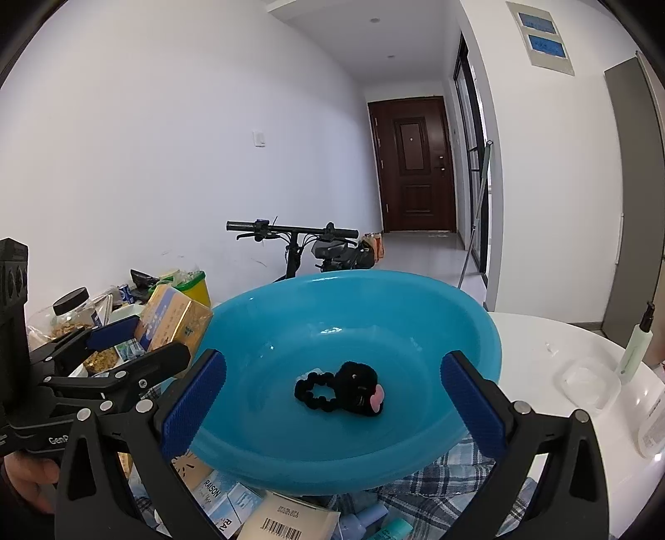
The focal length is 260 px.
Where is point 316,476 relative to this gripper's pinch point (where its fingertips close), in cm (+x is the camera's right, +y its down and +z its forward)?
(-0.9, 6.8, -2.5)

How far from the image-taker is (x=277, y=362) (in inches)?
13.62

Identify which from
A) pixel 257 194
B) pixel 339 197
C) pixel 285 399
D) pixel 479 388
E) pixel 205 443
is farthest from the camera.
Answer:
pixel 339 197

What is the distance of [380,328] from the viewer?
36.5cm

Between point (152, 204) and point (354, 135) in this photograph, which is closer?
point (152, 204)

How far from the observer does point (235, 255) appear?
115.0cm

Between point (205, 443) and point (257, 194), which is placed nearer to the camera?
point (205, 443)

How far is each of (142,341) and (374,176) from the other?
3830 millimetres

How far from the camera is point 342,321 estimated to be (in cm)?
39.2

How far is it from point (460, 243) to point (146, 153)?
363.1cm

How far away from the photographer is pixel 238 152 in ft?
3.612

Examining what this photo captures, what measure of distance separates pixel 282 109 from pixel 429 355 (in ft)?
5.551

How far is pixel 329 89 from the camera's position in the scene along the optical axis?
2.037 meters

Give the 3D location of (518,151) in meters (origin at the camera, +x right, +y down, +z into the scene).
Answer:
(0.968, -0.657, 0.943)

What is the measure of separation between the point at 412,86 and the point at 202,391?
4.299m

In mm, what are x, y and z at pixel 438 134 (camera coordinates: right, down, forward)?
(1595, -2143, 3144)

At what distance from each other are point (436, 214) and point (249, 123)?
3.276 meters

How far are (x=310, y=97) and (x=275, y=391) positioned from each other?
2.146 meters

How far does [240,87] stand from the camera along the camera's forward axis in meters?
1.013

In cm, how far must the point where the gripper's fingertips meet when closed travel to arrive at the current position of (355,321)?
26.1

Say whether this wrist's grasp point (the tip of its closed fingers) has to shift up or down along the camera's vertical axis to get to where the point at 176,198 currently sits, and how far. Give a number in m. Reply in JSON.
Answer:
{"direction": "up", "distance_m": 0.339}

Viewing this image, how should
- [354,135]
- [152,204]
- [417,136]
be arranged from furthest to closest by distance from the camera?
1. [417,136]
2. [354,135]
3. [152,204]

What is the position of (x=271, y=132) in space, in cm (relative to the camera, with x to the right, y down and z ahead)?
(-36.0, -87.0, 131.7)

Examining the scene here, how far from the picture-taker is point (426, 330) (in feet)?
0.991

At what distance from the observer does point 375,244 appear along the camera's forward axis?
114.09 inches

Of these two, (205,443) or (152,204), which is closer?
(205,443)

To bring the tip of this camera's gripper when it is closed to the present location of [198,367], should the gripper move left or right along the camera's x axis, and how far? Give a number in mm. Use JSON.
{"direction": "left", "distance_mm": 55}
